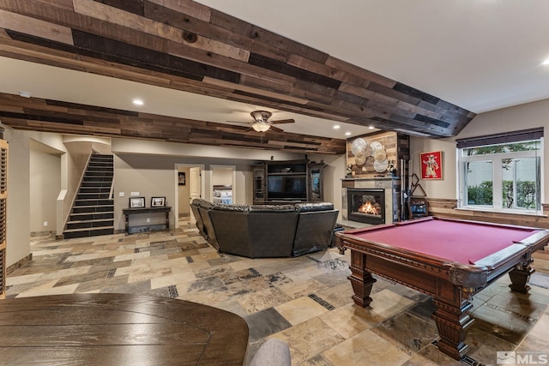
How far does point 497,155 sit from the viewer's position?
4.53 meters

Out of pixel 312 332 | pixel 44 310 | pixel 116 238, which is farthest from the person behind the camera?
pixel 116 238

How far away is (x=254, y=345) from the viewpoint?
1976mm

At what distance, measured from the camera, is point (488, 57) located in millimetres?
2529

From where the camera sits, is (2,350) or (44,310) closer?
(2,350)

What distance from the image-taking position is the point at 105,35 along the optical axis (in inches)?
66.8

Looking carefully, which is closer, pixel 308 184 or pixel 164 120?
pixel 164 120

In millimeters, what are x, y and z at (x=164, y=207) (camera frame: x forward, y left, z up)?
(6828, 3269, -712)

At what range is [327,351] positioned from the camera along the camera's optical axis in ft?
6.26

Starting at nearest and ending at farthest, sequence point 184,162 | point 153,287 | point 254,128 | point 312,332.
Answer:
point 312,332 → point 153,287 → point 254,128 → point 184,162

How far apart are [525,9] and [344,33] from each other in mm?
1397

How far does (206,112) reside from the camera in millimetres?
4254

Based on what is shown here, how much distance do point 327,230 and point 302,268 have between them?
114 centimetres

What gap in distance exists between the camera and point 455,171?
4996 millimetres

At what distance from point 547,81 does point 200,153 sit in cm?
700

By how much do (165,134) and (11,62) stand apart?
8.54 feet

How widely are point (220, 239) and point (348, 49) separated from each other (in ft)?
12.1

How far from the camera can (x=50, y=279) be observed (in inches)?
134

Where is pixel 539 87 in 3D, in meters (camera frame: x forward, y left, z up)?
(3.33, -3.84, 1.39)

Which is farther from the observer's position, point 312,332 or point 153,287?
point 153,287

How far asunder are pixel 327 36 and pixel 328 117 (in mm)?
1555

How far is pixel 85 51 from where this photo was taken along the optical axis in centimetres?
178

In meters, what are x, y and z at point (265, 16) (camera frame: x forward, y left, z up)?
(1.84, 0.07, 1.33)
